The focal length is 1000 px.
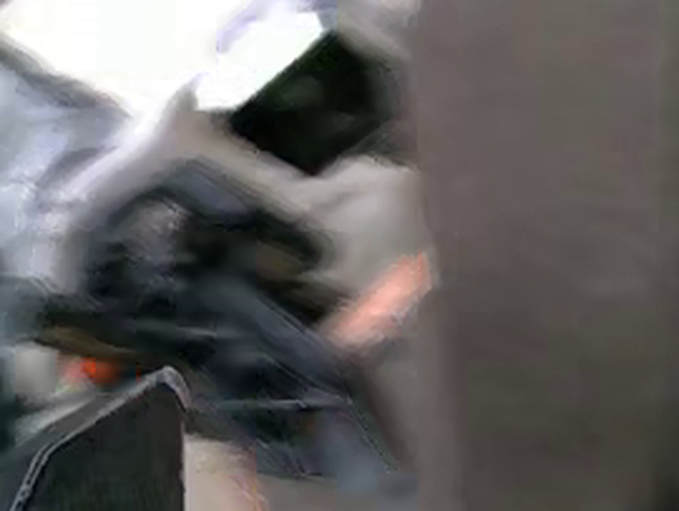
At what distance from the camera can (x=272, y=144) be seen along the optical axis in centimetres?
27.1

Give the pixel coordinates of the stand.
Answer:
[557, 174]

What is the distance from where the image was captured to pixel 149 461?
3.88 inches

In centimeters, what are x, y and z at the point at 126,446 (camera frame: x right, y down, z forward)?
(-2.0, 1.8, 9.7)

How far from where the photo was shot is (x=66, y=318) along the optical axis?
0.258 meters

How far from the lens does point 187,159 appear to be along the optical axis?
0.827ft

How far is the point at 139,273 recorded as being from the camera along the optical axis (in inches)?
10.00

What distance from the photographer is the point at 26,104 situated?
30.5 centimetres

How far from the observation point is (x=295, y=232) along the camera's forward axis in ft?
0.840

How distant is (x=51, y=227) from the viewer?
0.264 meters

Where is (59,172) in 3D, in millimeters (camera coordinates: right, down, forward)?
(-78, -23, 285)
